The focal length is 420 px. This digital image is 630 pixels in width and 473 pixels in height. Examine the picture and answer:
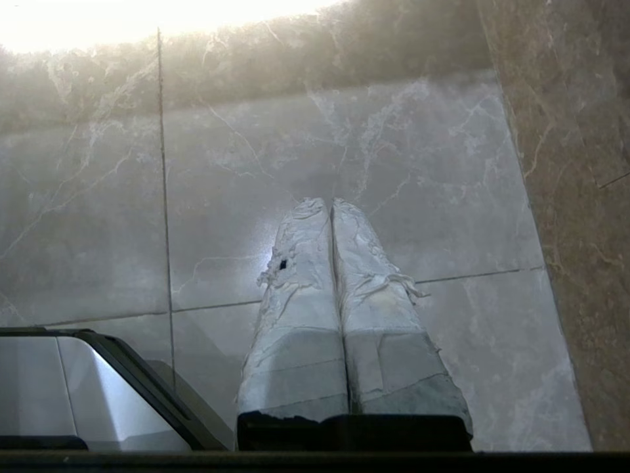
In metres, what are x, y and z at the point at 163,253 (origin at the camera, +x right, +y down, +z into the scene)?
(-0.231, 0.026, 0.628)

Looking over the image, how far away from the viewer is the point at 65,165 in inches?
25.75

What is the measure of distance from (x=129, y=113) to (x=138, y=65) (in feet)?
0.293

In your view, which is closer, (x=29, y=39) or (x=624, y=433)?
(x=624, y=433)

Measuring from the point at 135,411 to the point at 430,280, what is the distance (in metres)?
0.434

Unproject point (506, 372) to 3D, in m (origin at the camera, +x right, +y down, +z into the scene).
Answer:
(0.275, 0.195, 0.619)

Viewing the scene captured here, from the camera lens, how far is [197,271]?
624mm

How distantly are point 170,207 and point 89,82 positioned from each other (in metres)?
0.268

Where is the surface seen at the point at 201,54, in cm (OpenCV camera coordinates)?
(-19.2, -30.7, 70.1)

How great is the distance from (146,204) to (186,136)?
0.417ft

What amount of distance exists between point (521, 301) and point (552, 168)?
19.7cm

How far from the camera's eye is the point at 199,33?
27.97 inches

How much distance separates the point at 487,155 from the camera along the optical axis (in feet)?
2.257

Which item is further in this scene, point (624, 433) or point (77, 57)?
point (77, 57)

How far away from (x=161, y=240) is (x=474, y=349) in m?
0.491

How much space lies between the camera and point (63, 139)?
66.4 centimetres

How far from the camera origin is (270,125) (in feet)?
2.217

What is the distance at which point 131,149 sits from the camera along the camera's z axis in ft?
2.174

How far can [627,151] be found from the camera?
47.4cm

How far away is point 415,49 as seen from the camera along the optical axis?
0.720 meters
